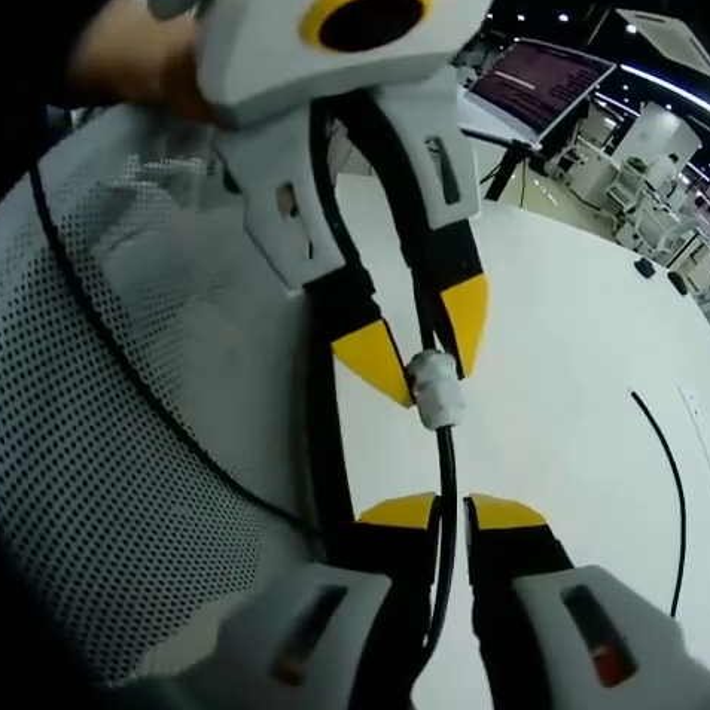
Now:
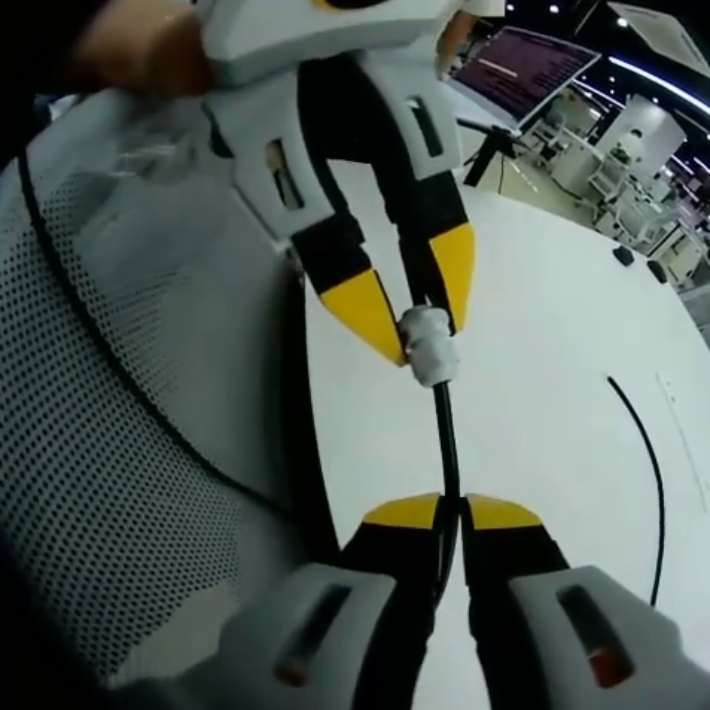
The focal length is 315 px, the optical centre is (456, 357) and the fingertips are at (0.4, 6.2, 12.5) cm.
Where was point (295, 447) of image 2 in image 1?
[320, 464]
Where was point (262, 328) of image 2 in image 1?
[287, 343]
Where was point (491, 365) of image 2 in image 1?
[514, 381]
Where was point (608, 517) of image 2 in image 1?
[630, 529]
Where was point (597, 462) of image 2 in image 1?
[620, 476]
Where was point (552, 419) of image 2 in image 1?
[576, 434]
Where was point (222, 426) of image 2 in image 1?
[246, 440]
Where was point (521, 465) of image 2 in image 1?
[544, 479]
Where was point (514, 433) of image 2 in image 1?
[537, 448]
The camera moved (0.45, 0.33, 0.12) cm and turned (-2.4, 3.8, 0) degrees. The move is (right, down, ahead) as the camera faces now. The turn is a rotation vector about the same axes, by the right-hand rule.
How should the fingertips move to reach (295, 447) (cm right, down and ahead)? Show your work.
Same point in image 1: (320, 464)
Lens distortion: too large to triangulate
Depth ≈ 21.2 cm
Right of the camera ≈ -12.4 cm
Down from the camera ≈ 6.9 cm
Offset = (right, down, depth) - fingertips = (-12.4, 6.9, 21.2) - (0.4, 6.2, 12.5) = (-12.8, 0.7, 8.7) cm
Is that point where the fingertips would close? no
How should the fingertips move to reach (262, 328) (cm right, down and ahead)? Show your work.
Same point in image 1: (287, 343)
Lens distortion: too large to triangulate
Depth ≈ 24.1 cm
Right of the camera ≈ -17.2 cm
Down from the camera ≈ -2.6 cm
Offset = (right, down, depth) - fingertips = (-17.2, -2.6, 24.1) - (0.4, 6.2, 12.5) = (-17.6, -8.8, 11.6) cm
Is that point where the fingertips would close? no
